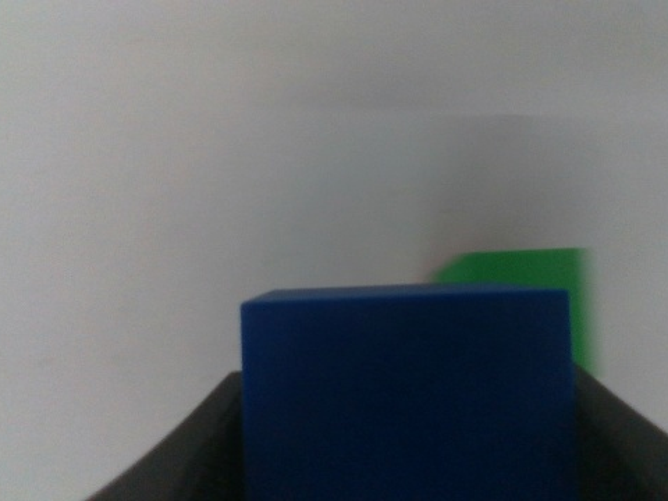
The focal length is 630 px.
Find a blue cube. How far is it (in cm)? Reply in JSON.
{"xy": [408, 377], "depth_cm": 9.8}
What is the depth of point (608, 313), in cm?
34.4
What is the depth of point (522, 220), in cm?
34.5
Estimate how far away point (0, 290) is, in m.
0.295
